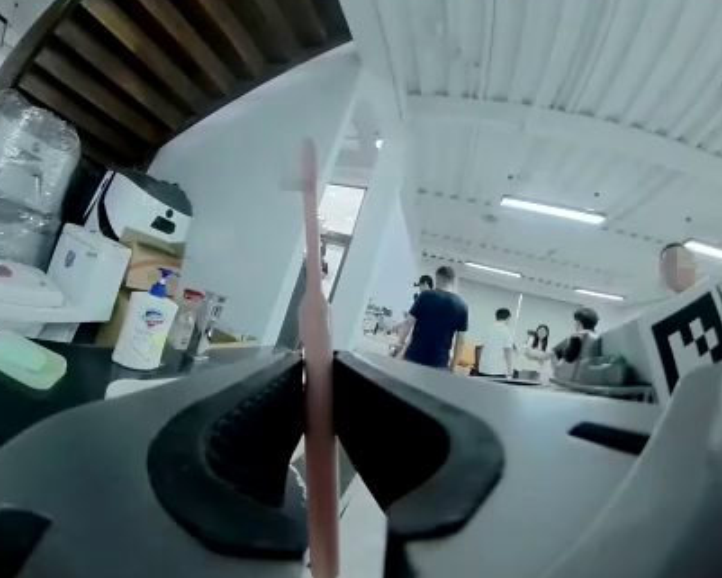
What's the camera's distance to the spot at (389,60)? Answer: approx. 1.414 metres
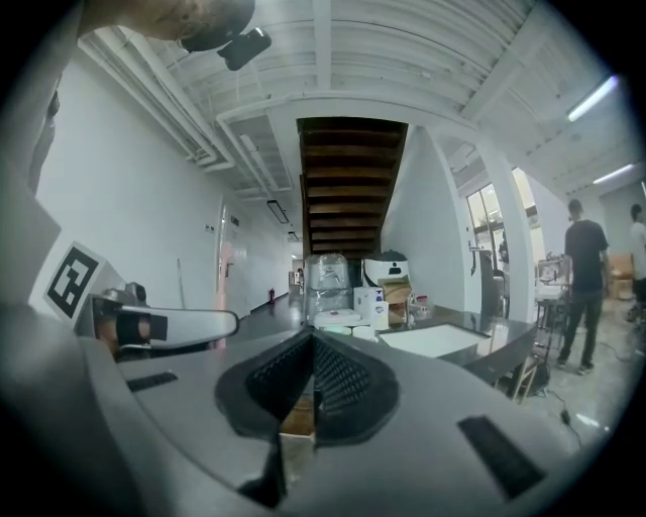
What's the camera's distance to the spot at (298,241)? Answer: approx. 3.688 metres
